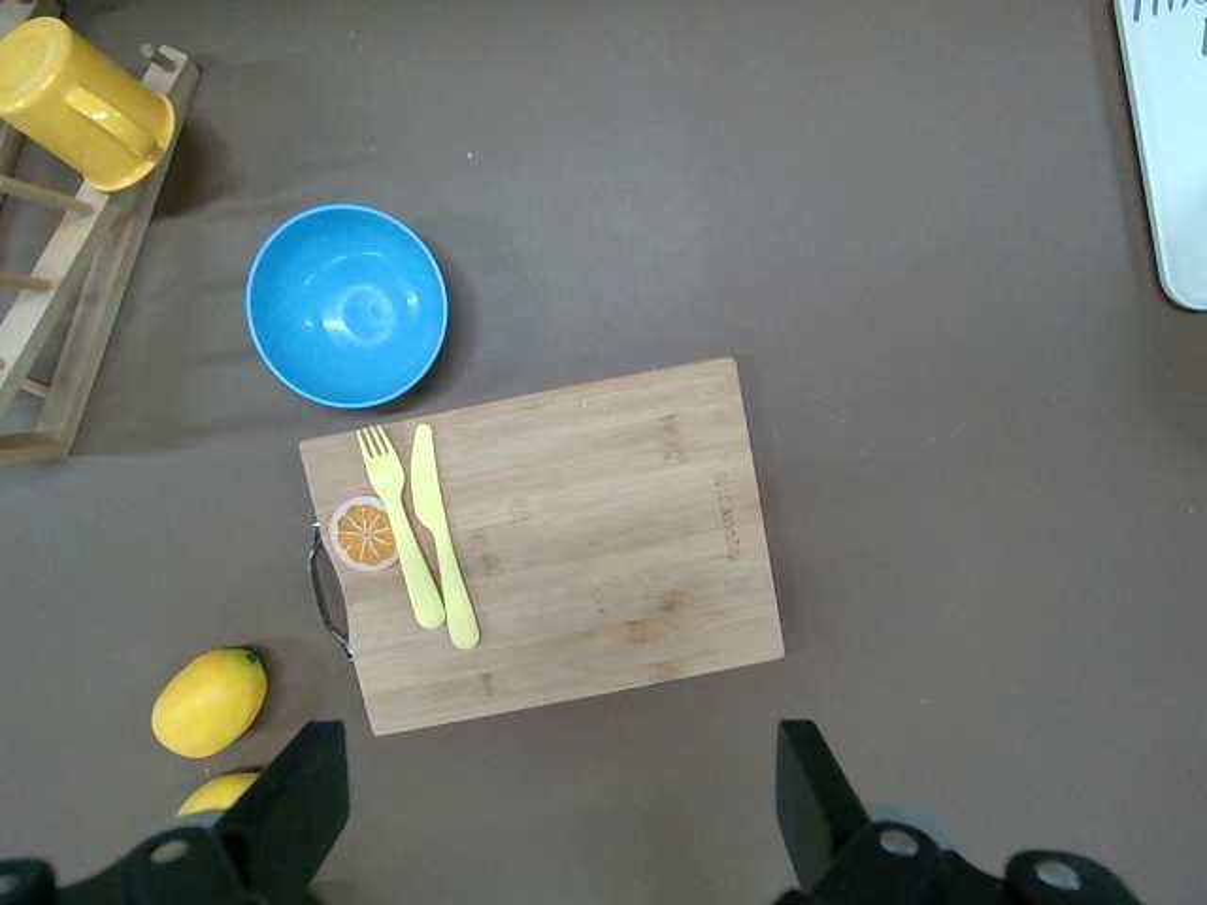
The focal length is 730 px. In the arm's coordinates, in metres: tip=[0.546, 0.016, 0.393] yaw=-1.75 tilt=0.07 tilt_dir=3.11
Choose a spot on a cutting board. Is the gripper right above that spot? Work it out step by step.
Cutting board: at (600, 500)
Going straight down, the gripper lands at: (590, 462)
Gap right in the picture ≈ 0.007 m
Gap up in the picture ≈ -0.029 m
Picture right, in the arm's axes = (cos(yaw), sin(yaw)) = (cos(-1.75), sin(-1.75)) = (-0.178, -0.984)
Picture up, in the arm's axes = (-sin(yaw), cos(yaw)) = (0.984, -0.178)
Move = gap right × picture right + gap up × picture up = 0.007 × (-0.178, -0.984) + (-0.029) × (0.984, -0.178) = (-0.030, -0.002) m
New position = tip + move = (0.546, 0.016) + (-0.030, -0.002) = (0.516, 0.014) m
Distance to move = √((-0.030)² + (-0.002)²) = 0.030 m
Lined up (within 0.02 m)? 0.030 ≥ 0.02, so no
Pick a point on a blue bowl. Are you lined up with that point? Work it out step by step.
Blue bowl: at (346, 287)
Going straight down, the gripper lands at: (590, 462)
Gap right in the picture ≈ -0.173 m
Gap up in the picture ≈ 0.131 m
Picture right, in the arm's axes = (cos(yaw), sin(yaw)) = (cos(-1.75), sin(-1.75)) = (-0.178, -0.984)
Picture up, in the arm's axes = (-sin(yaw), cos(yaw)) = (0.984, -0.178)
Move = gap right × picture right + gap up × picture up = -0.173 × (-0.178, -0.984) + 0.131 × (0.984, -0.178) = (0.160, 0.147) m
New position = tip + move = (0.546, 0.016) + (0.160, 0.147) = (0.706, 0.163) m
Distance to move = √(0.160² + 0.147²) = 0.217 m
Lined up (within 0.02 m)? 0.217 ≥ 0.02, so no
